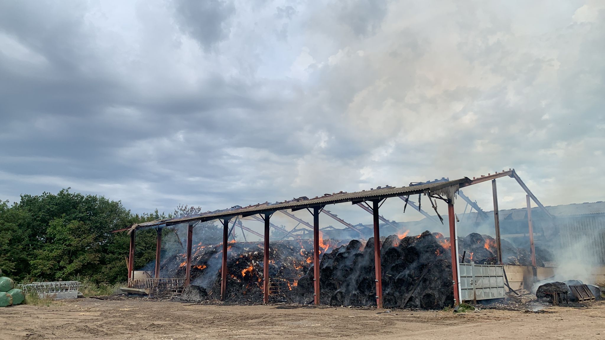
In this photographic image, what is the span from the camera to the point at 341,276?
21062 millimetres

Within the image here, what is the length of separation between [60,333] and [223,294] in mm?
13360

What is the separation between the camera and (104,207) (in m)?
37.2

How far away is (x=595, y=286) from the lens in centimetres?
2152

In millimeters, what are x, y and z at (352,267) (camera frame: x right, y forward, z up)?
(2547, 20875, -4952)

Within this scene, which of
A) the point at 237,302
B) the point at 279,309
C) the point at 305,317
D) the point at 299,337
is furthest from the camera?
the point at 237,302

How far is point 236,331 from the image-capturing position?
11695 mm

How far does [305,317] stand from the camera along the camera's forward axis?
1515 cm

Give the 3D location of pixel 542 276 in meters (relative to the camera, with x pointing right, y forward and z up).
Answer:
(15.23, 26.19, -6.78)

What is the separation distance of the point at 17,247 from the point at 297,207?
2490 cm

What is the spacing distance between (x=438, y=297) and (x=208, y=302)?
13.5 meters

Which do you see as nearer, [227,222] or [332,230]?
[227,222]

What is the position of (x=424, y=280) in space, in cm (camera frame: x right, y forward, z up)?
(527, 1789, -481)

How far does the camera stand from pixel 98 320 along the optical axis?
15109 millimetres

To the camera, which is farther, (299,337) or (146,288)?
(146,288)

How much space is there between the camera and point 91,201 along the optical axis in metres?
36.6

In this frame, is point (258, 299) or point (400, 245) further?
point (258, 299)

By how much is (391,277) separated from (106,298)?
20096 mm

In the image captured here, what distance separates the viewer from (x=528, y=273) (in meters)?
24.9

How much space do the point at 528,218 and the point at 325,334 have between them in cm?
2207

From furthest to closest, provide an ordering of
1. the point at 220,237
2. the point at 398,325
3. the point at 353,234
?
the point at 220,237 > the point at 353,234 > the point at 398,325

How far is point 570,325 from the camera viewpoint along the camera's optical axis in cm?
1154

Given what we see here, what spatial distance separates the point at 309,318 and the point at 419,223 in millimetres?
19539
